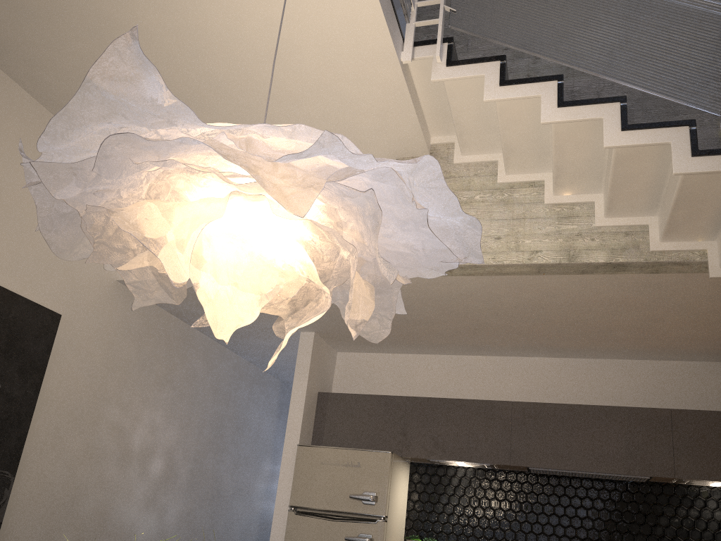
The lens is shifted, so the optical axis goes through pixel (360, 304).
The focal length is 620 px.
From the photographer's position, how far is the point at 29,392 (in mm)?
4093

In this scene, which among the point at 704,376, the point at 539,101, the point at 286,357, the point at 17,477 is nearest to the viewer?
the point at 539,101

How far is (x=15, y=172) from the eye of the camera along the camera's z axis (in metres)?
4.01

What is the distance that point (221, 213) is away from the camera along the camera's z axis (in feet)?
4.39

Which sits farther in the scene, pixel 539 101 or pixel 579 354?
pixel 579 354

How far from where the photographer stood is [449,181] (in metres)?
4.16

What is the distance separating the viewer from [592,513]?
16.6 ft

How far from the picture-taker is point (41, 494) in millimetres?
4227

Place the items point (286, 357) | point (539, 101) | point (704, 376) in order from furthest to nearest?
point (286, 357), point (704, 376), point (539, 101)

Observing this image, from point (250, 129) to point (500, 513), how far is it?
15.1 ft

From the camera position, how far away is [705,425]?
474cm

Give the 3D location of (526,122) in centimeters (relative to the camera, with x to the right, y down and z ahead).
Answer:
(93, -103, 351)

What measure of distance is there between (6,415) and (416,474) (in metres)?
3.29

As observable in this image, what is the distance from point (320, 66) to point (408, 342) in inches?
109

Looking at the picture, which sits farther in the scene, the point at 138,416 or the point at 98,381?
the point at 138,416

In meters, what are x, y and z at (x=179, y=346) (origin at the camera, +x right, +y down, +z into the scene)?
(-1.67, 0.38, 5.76)

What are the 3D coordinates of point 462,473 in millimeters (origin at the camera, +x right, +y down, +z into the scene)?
(890, 1478, 5457)

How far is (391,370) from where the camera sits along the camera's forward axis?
5.99 m

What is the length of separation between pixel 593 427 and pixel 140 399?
371 cm

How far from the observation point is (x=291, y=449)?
5.33m

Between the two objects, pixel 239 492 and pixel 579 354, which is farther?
pixel 239 492

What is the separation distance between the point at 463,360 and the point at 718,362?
2117 millimetres

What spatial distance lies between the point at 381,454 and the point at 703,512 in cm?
253
